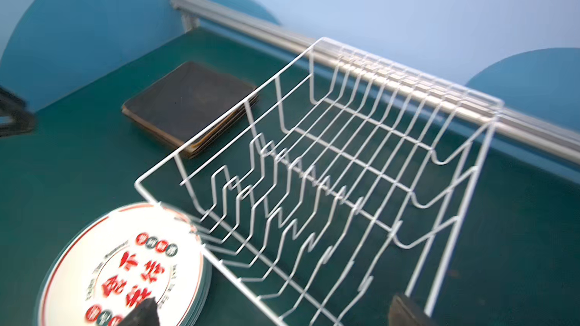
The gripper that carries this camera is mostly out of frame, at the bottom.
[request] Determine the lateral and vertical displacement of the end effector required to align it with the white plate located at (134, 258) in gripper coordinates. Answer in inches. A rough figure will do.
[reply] 7 in left, then 8 in down
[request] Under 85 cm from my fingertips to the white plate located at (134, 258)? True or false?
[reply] true
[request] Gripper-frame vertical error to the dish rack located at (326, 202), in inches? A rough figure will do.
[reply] 6 in down
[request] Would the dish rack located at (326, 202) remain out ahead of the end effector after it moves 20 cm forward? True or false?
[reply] true
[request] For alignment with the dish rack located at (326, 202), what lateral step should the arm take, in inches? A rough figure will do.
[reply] 4 in right
